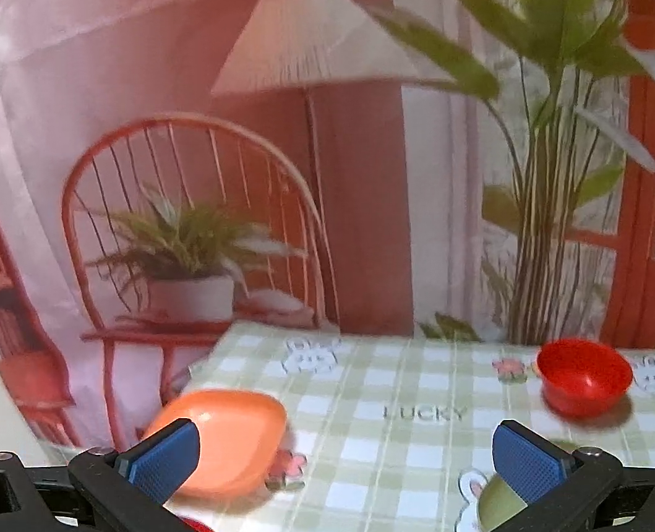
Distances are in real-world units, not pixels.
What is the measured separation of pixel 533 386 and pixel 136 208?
57.4 centimetres

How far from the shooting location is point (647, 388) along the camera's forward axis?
1.507 ft

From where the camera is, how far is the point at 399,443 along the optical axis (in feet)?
1.50

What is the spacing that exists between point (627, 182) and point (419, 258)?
0.29 meters

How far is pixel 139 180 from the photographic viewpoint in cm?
58.9

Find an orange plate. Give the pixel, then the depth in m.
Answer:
(229,441), 0.468 m

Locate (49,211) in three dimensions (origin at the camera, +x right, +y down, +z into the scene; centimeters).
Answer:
(-42.3, -9.1, 61.3)

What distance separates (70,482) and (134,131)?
21.81 inches

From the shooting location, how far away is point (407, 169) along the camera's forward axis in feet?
1.76

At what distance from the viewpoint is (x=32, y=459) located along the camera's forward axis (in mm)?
969

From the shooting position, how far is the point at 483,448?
1.416ft

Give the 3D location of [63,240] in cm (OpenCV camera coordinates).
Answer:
(-41.2, -4.7, 64.1)

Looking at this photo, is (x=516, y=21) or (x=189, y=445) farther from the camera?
(x=516, y=21)

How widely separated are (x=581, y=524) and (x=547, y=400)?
464 millimetres

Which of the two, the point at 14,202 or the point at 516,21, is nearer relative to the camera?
the point at 516,21

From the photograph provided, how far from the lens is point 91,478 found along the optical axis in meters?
0.08

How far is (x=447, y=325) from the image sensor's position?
0.65 meters

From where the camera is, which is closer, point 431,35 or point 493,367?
point 431,35
